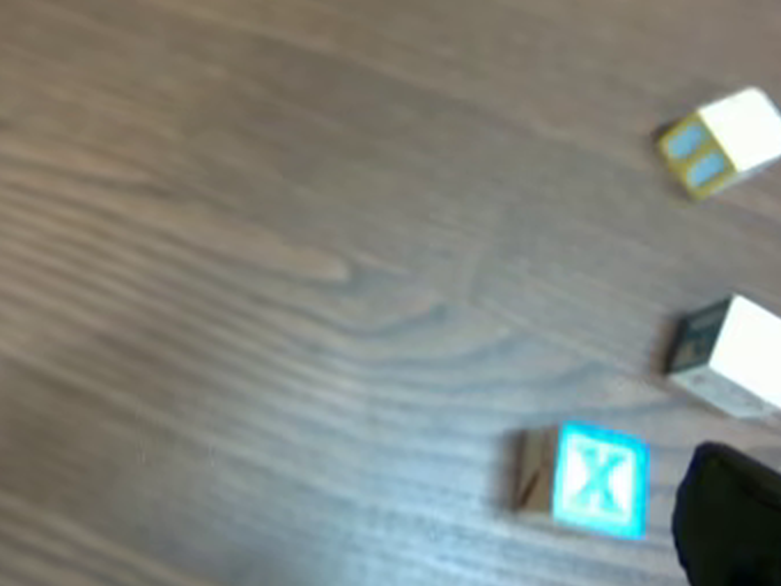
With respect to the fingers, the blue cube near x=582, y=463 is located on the right.
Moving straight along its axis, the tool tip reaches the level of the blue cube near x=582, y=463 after 11 cm.
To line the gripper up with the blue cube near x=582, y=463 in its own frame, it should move 10 cm to the right and 10 cm down.
